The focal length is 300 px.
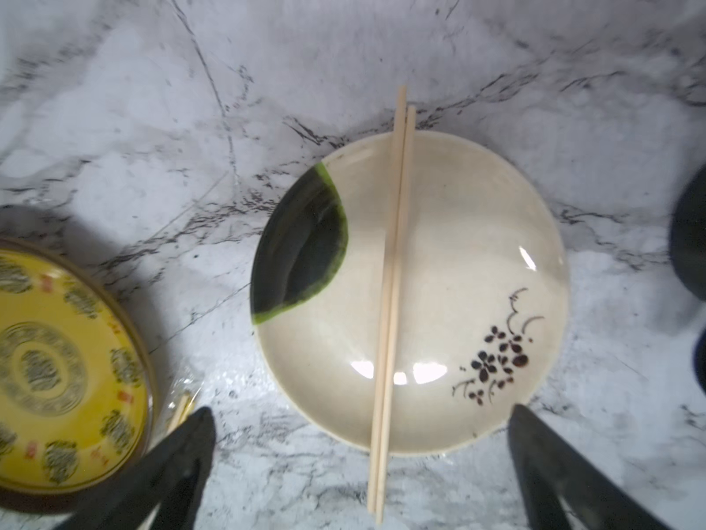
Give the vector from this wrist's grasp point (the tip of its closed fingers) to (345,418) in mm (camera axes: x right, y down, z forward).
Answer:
(-8, 30, 67)

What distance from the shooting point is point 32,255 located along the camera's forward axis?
156 mm

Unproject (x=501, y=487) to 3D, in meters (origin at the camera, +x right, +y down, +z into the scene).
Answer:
(0.091, 0.127, 0.182)

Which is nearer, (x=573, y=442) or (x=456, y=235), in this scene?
(x=456, y=235)

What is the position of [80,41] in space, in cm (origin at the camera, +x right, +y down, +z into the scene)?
(-13.5, -10.4, 14.9)

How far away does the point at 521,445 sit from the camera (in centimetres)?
8.9

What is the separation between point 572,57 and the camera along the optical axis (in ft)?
0.443

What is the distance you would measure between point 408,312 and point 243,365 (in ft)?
0.327

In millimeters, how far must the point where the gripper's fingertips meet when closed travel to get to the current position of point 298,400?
72

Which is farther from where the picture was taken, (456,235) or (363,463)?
(363,463)

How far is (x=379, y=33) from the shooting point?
0.139m

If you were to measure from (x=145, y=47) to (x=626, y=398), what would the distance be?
31.1 centimetres

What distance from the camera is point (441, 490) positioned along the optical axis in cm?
18.4

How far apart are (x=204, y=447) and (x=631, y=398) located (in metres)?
0.217

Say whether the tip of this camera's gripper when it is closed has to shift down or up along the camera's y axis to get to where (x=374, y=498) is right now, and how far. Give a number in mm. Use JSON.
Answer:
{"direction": "down", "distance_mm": 68}

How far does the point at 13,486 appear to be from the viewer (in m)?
0.188

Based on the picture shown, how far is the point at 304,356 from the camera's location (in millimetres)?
163

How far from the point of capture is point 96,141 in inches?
6.21

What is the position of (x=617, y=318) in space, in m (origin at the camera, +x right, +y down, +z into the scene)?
(0.144, 0.027, 0.157)

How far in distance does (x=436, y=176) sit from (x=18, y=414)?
0.277 m

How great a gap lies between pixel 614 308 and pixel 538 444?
0.122 metres

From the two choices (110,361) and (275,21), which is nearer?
(275,21)

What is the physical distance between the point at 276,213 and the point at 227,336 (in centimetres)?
8.0

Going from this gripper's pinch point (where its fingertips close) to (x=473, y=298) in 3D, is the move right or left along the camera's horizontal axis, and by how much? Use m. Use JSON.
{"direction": "right", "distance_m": 0.060}

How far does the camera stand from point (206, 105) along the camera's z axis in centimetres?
15.1
